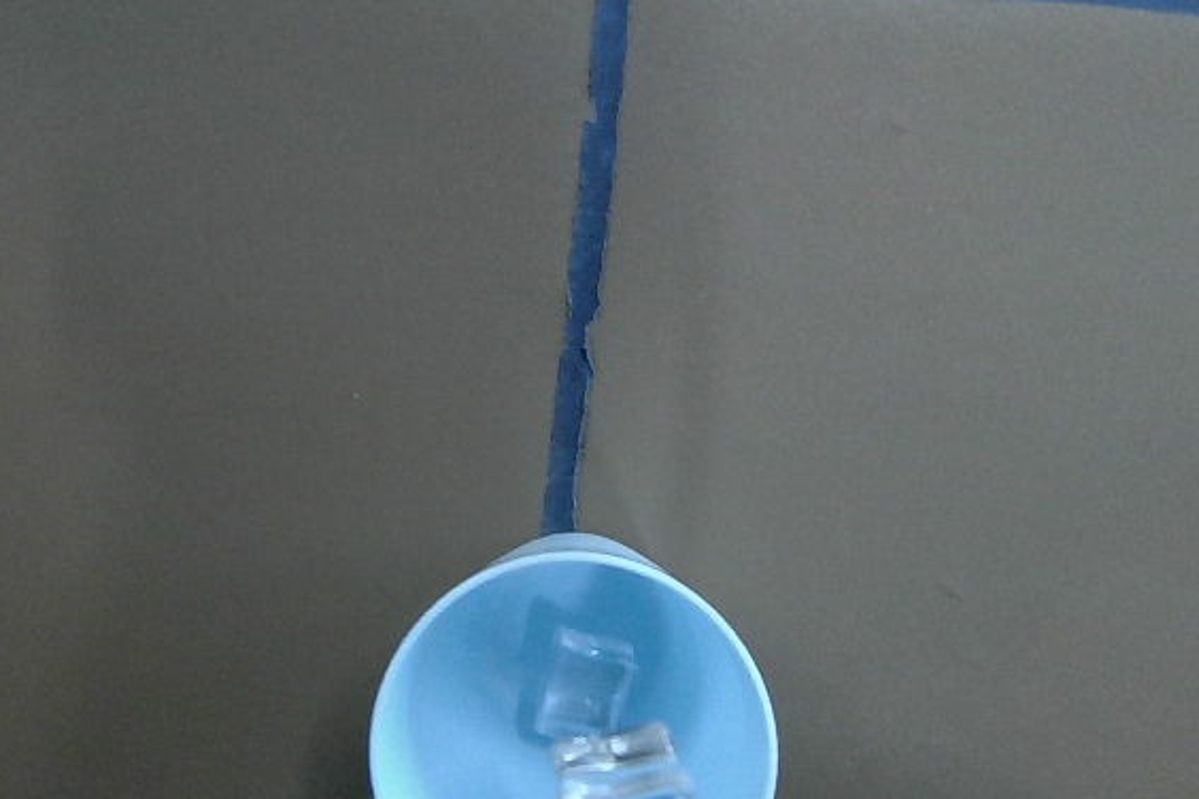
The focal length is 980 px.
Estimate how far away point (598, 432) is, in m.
0.265
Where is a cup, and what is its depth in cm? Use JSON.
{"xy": [462, 772], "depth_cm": 22.9}
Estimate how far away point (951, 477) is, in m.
0.263
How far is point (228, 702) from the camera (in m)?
0.269
